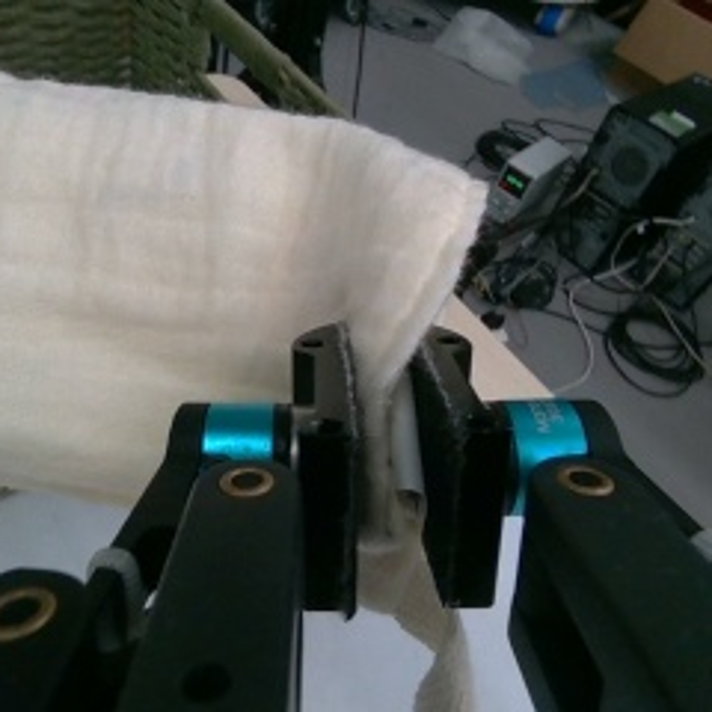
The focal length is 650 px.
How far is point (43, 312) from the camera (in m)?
0.140
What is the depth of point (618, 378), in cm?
134.0
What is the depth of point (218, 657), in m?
0.047
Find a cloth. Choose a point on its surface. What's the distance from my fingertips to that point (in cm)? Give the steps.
Where the fingertips would meet: at (358, 392), depth ≈ 11.2 cm
Cloth: at (4, 259), depth ≈ 14.0 cm
Ahead = object depth - fingertip depth = 14.0 - 11.2 = 2.8 cm
Right of the fingertips ≈ -7.5 cm
Down from the fingertips ≈ -2.7 cm
Total distance = √(ahead² + right² + down²) = √(2.8² + (-7.5)² + (-2.7)²) = 8.4 cm
